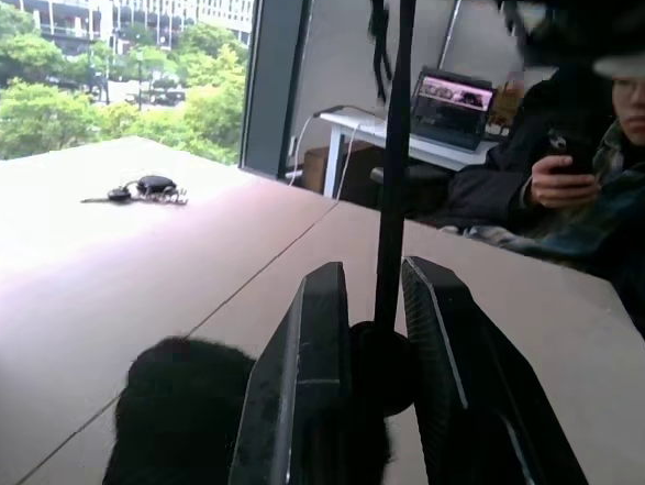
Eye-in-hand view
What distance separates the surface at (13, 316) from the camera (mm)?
302 mm
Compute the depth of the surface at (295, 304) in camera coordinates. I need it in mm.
84 mm
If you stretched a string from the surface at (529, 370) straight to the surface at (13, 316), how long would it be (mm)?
342 mm
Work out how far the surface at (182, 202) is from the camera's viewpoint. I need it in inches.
20.4 in
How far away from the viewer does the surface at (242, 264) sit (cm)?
41.7 cm
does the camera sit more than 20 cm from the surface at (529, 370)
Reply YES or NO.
NO
